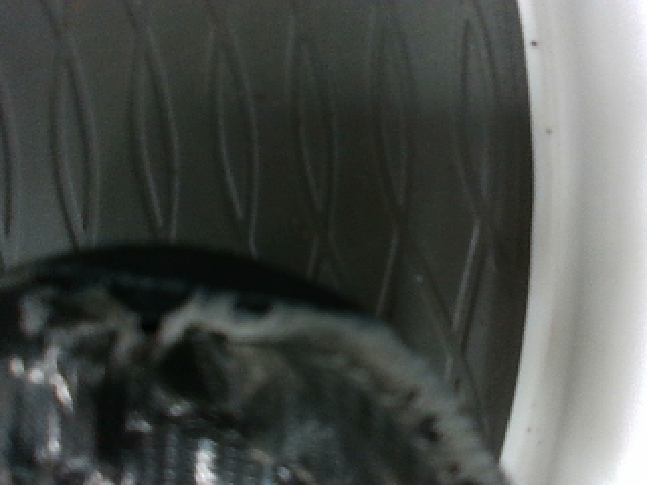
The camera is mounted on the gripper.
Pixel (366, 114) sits 8 cm from the camera.
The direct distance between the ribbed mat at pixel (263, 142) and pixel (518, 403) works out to 4 cm.
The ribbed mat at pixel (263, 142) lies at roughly 8 cm from the camera.
